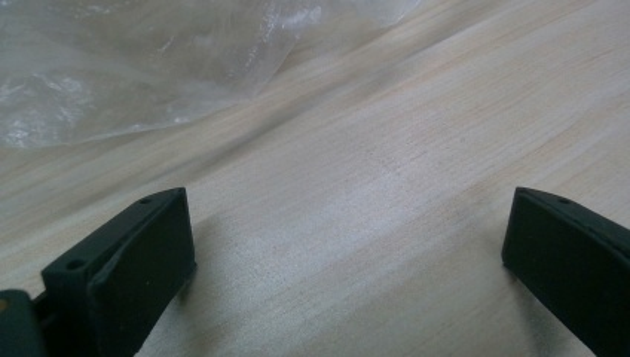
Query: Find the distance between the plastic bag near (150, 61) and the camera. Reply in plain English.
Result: Roughly 139 millimetres from the viewpoint.
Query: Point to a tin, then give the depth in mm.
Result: I can't see the tin here.
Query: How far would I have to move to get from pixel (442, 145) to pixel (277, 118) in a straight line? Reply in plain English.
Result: 65 millimetres
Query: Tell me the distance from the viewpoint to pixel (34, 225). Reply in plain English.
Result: About 109 millimetres from the camera.
